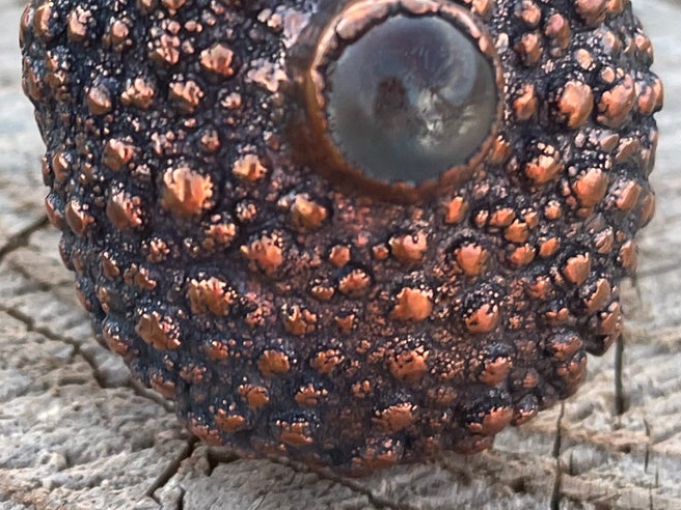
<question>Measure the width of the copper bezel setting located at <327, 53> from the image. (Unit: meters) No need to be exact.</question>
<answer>About 0.01 m</answer>
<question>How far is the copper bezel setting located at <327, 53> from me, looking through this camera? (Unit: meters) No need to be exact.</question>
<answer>About 0.11 m</answer>
